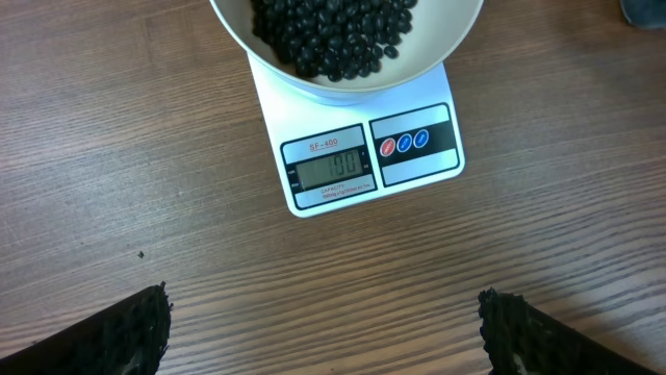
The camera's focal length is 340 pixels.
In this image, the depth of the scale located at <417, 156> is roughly 27.8 centimetres.
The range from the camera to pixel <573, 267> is 30.7 centimetres.
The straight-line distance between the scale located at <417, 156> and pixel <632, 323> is 26.0 centimetres.
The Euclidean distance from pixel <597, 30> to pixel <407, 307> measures 31.1 centimetres.
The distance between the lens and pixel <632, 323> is 31.1 centimetres.
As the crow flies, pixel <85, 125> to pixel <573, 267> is 44.2 centimetres.
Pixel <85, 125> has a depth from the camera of 27.3 centimetres.
